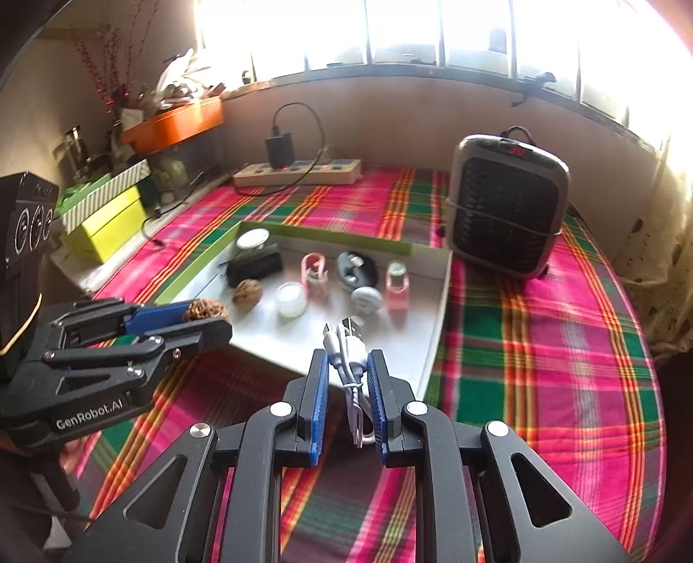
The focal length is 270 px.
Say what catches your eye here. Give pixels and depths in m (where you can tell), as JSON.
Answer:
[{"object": "orange shelf", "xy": [173, 123], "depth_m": 0.380}, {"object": "plaid cloth", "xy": [542, 346], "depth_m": 0.180}, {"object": "coiled white USB cable", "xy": [347, 351]}]

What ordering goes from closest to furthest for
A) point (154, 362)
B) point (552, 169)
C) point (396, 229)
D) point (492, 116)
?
point (154, 362)
point (552, 169)
point (396, 229)
point (492, 116)

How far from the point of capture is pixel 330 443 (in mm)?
150

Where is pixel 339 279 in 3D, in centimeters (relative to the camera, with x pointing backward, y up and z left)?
(-23.4, 1.0, 0.5)

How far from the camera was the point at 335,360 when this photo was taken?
0.389ft

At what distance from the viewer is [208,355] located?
20.4 cm

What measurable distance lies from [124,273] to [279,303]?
314mm

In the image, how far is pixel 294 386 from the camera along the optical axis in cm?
9.5

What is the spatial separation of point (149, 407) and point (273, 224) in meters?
0.233

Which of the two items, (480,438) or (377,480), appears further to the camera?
(377,480)

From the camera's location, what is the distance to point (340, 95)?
0.429 metres

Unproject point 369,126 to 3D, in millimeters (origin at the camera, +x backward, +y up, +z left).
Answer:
(-458, 326, -49)

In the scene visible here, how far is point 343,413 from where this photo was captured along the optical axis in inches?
6.48

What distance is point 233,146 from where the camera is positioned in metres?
0.564

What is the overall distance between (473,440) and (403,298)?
15.1 centimetres

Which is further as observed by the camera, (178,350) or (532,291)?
(532,291)

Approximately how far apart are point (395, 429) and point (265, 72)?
0.692m

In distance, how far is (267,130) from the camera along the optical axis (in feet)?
1.694
